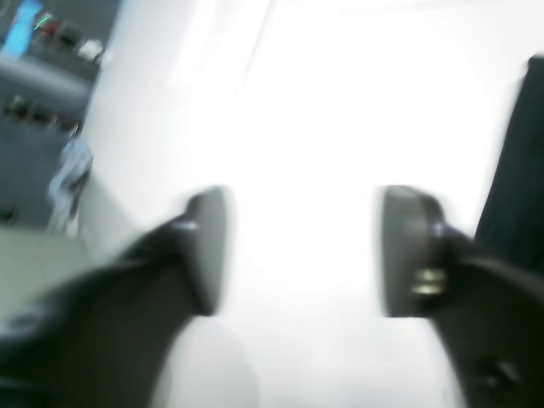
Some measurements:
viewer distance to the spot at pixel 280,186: 351 millimetres.
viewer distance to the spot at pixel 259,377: 335 millimetres.
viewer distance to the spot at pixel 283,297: 324 millimetres.
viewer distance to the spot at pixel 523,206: 176 millimetres.
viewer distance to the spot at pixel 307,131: 328 millimetres.
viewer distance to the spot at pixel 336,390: 260 millimetres.
